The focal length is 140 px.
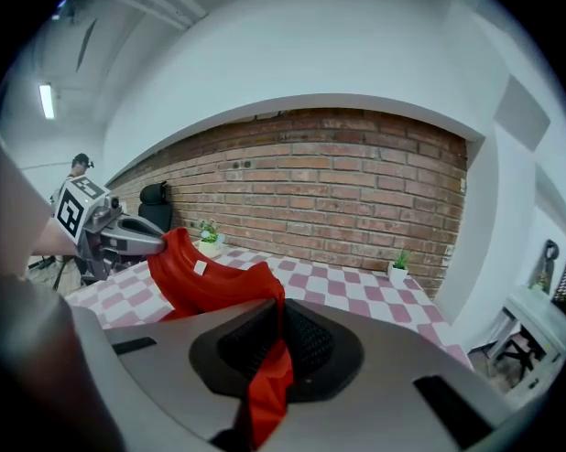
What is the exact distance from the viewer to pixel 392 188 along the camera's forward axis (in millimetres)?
471

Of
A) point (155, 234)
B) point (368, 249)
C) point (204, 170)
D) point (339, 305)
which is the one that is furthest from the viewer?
point (204, 170)

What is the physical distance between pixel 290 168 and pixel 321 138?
0.603ft

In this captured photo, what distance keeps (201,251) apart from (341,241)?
0.642 m

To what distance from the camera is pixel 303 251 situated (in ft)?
2.106

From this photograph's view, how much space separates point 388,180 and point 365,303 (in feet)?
1.547

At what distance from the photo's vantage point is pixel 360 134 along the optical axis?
469mm

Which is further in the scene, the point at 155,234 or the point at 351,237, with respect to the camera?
the point at 351,237

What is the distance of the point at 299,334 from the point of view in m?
0.083

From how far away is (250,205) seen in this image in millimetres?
685

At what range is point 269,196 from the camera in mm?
645

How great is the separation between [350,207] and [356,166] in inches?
6.61

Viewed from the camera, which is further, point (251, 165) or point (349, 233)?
point (251, 165)

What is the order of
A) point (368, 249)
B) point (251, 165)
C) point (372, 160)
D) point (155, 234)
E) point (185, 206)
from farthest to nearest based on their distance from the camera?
point (185, 206)
point (251, 165)
point (368, 249)
point (372, 160)
point (155, 234)

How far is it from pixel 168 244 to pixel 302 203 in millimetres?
519

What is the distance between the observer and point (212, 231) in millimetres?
603

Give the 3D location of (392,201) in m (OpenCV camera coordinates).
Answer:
(0.448, -0.103, 0.480)

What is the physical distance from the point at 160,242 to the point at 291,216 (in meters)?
0.516

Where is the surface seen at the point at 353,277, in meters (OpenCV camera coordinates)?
(0.282, 0.206, 0.499)

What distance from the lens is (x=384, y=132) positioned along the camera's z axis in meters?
0.434

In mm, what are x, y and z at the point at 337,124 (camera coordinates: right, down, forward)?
(227, -425, 488)

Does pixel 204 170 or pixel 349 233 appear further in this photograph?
pixel 204 170

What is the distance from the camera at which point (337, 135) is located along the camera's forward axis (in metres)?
0.499
